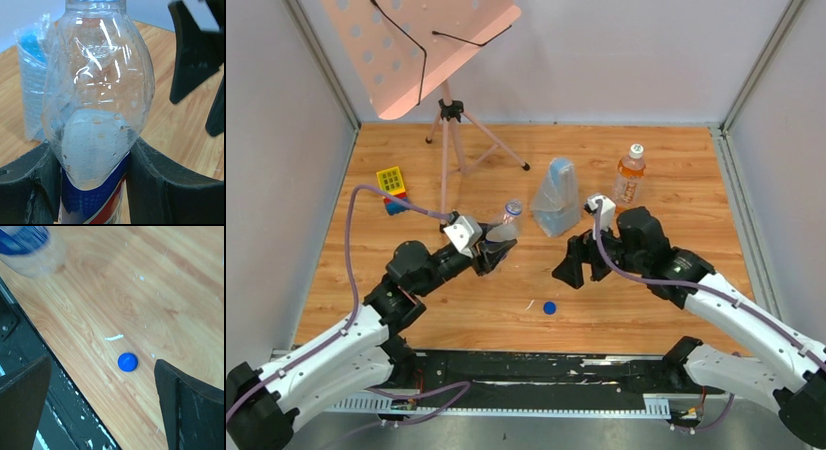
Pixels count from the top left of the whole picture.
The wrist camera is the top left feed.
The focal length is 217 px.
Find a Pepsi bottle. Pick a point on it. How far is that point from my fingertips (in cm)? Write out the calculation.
Where the fingertips would meet: at (95, 131), depth ≈ 14.9 cm
Pepsi bottle: at (97, 84), depth ≈ 8.2 cm
Forward = object depth − fingertip depth = 8.2 − 14.9 = -6.7 cm
Right of the fingertips ≈ 0.1 cm
Down from the fingertips ≈ -2.6 cm
Distance = √(forward² + right² + down²) = √((-6.7)² + 0.1² + (-2.6)²) = 7.2 cm
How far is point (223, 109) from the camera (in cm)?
18.3
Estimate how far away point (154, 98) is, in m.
0.495
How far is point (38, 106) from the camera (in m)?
0.362
